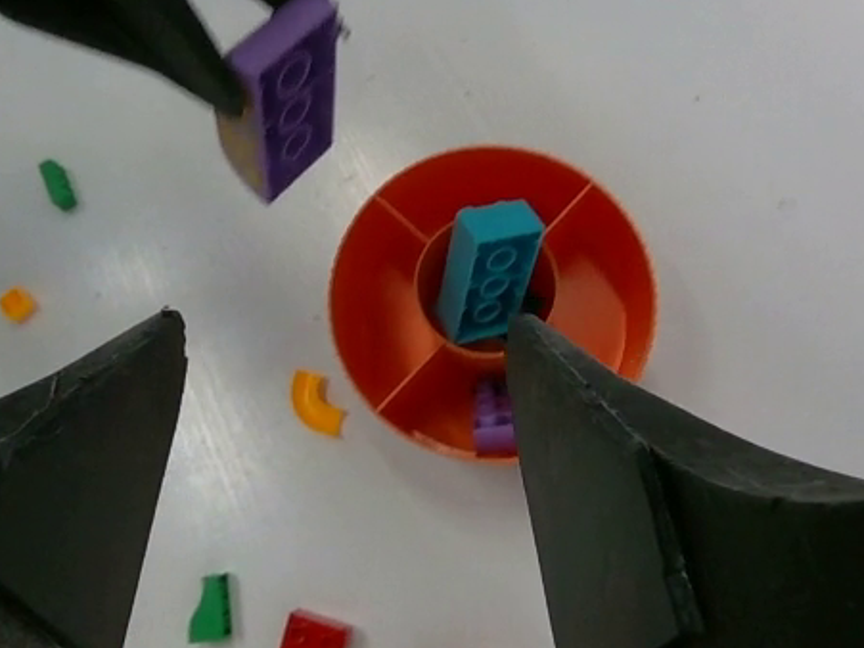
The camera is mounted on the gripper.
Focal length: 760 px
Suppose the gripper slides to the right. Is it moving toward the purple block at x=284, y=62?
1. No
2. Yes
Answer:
1
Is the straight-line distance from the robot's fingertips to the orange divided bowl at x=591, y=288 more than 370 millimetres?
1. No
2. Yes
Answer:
1
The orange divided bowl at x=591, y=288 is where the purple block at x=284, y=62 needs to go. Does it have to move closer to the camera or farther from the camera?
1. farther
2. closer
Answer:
1
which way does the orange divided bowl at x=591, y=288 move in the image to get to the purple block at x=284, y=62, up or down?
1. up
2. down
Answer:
1
